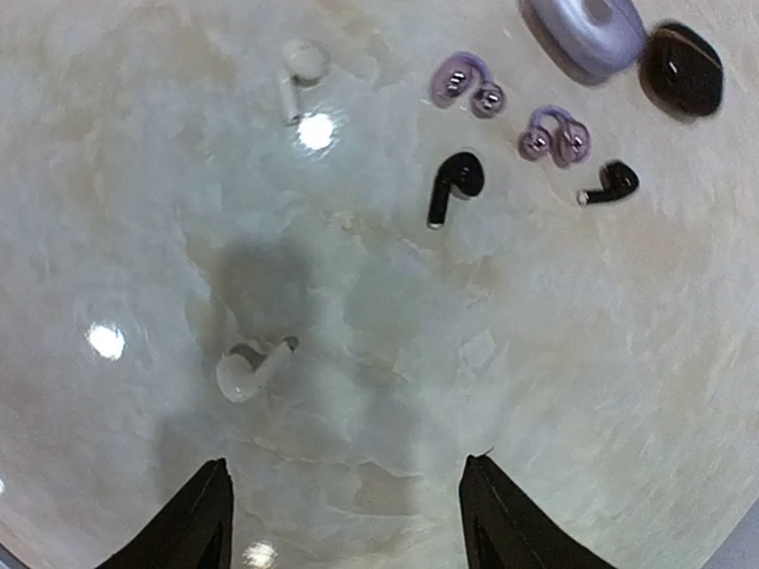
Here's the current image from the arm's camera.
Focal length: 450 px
Would pushing the white earbud at (306, 58) toward the black stemmed earbud at (460, 172) send it rightward in this image?
1) yes 2) no
1
If the column index for the black stemmed earbud at (460, 172) were accidentally copied from the white earbud at (306, 58), would it be too small or too large, with columns numbered left to right?
1) too large 2) too small
2
Sweeping your gaze down the frame from its upper edge, which would you notice first, the white earbud at (306, 58) or the black stemmed earbud at (460, 172)?
1) the white earbud 2) the black stemmed earbud
1
